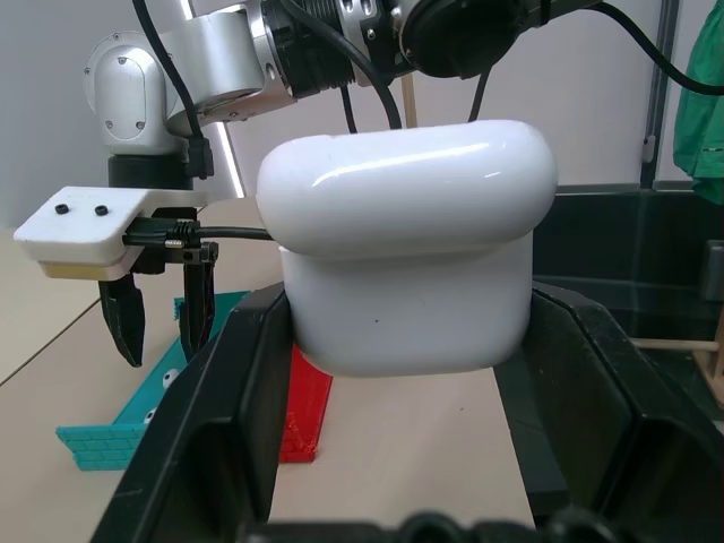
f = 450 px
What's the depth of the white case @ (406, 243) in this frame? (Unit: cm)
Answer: The depth is 7.5 centimetres.
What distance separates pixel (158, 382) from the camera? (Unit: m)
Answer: Its depth is about 0.305 metres.
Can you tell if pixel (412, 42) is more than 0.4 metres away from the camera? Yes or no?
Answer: no
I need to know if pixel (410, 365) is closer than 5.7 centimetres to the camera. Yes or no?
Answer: no
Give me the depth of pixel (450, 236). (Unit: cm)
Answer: Approximately 7.4 centimetres.
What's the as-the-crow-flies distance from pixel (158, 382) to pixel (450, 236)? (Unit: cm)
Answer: Roughly 29.0 centimetres.
